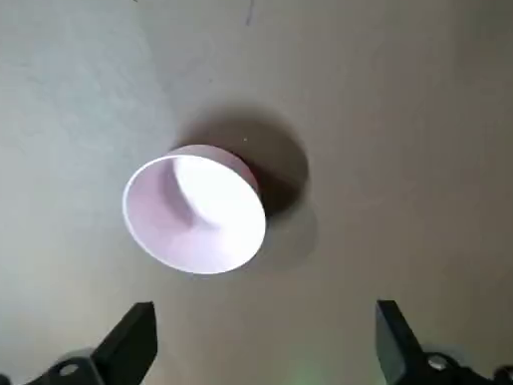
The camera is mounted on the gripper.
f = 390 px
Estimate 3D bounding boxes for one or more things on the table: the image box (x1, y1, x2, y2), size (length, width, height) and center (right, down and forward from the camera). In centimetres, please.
- white cup: [123, 145, 266, 274], [11.4, 11.3, 4.3], [-5.1, 1.1, 35.1] cm

